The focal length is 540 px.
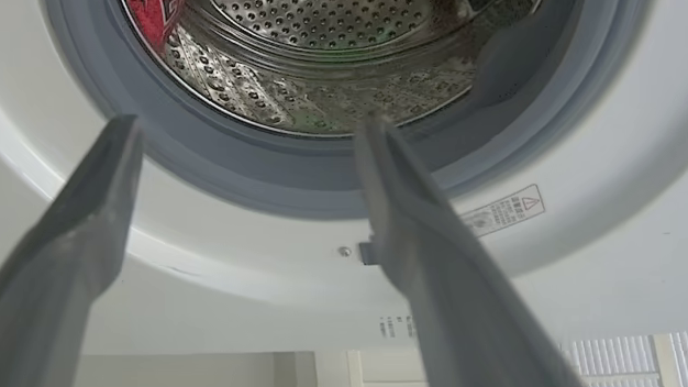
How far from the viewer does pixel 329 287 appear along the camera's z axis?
460 mm

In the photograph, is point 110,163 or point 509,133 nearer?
point 110,163

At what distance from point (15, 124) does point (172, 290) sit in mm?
183

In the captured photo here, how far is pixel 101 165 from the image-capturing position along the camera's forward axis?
9.1 centimetres

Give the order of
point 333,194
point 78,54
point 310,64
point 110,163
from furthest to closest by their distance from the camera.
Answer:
point 310,64
point 333,194
point 78,54
point 110,163

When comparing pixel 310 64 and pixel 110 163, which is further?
pixel 310 64

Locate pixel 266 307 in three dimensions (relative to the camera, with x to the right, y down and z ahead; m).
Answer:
(-0.065, 0.092, 0.459)

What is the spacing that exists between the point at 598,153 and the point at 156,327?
378 mm

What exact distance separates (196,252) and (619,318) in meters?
0.322

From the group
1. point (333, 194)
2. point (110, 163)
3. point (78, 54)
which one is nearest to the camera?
point (110, 163)

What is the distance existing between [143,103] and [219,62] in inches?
14.55

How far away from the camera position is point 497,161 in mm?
378

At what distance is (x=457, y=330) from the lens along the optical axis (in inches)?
2.90

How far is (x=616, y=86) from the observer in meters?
0.341

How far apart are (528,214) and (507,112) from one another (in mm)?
80

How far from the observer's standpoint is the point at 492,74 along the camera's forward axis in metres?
0.402

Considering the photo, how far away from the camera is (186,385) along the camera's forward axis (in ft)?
3.726

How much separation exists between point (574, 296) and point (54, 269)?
16.45 inches

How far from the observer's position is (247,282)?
0.455 meters

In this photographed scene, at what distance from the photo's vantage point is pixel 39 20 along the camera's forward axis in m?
0.317

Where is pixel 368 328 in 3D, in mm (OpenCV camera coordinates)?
(17, 107, 472)

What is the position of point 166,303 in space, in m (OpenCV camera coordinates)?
(-0.152, 0.094, 0.466)

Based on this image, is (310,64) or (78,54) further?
(310,64)
